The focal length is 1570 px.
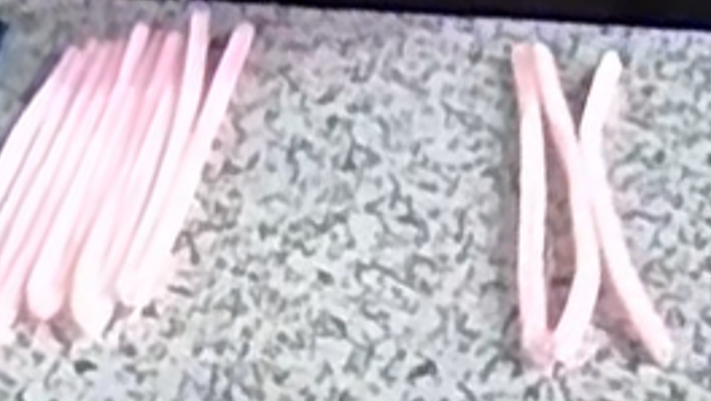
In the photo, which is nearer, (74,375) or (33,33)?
(74,375)

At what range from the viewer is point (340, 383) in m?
0.423

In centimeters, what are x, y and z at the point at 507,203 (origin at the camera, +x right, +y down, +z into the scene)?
(4.6, 0.1, 47.4)

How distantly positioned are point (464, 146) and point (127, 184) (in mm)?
107

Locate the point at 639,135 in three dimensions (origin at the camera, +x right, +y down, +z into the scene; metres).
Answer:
(0.091, -0.021, 0.499)

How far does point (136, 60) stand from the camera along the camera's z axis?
0.537 meters

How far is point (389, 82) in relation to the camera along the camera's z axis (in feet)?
1.736

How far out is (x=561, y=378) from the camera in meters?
0.418

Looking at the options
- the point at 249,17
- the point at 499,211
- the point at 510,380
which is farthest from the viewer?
the point at 249,17

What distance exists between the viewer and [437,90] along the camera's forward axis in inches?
20.67

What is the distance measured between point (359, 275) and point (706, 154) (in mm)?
119

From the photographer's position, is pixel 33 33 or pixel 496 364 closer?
pixel 496 364

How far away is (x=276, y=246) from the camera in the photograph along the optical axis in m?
0.469

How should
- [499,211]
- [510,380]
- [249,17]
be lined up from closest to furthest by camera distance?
1. [510,380]
2. [499,211]
3. [249,17]

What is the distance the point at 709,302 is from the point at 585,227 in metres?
0.044

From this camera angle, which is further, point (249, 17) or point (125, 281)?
point (249, 17)

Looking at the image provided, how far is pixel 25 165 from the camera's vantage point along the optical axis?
0.497 m

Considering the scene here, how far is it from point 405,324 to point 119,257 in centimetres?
8.9

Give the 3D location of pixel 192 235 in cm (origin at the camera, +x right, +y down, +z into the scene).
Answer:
(-4.9, 1.1, 47.5)

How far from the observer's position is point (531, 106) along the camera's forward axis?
505 mm

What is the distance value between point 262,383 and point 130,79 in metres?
0.148

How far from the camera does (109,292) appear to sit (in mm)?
451

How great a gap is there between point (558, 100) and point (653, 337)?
0.109 meters
